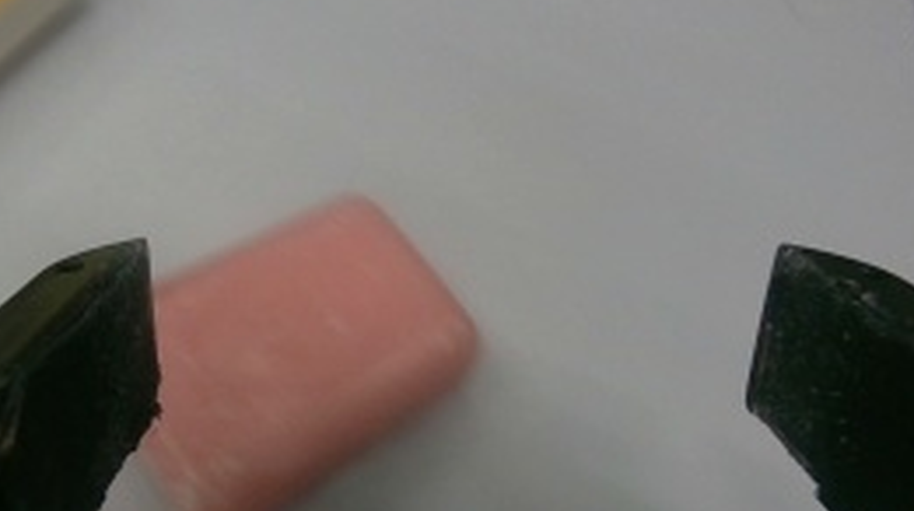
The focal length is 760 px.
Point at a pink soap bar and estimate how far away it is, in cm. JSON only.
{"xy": [313, 327], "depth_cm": 16.5}
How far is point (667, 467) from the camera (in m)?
0.195
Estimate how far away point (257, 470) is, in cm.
14.7
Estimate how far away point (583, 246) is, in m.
0.231
